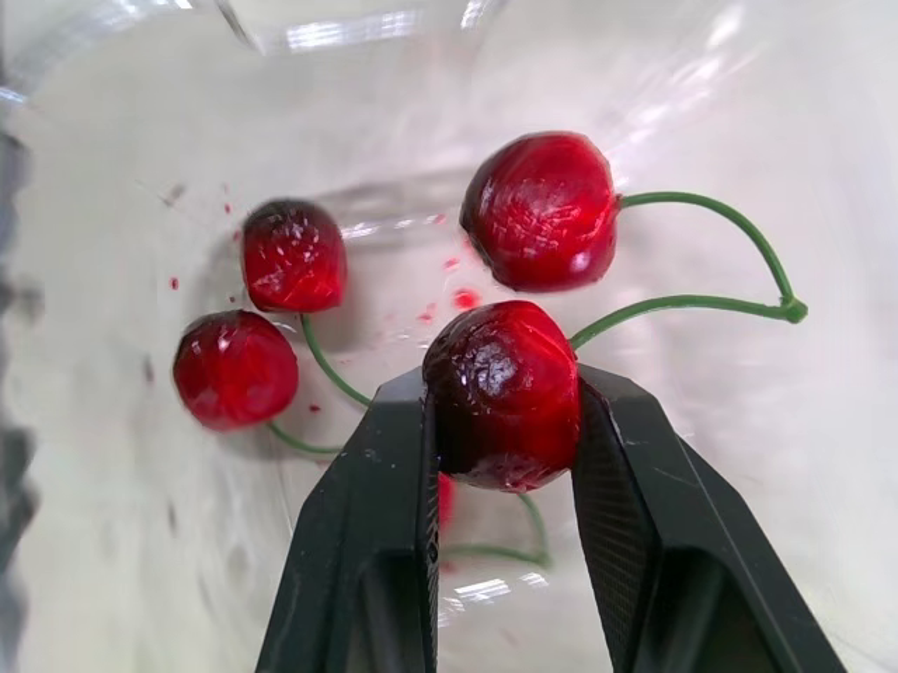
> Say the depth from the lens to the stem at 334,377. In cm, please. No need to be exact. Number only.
16
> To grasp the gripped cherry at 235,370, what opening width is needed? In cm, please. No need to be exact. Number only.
3
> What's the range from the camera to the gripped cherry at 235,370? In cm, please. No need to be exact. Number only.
13
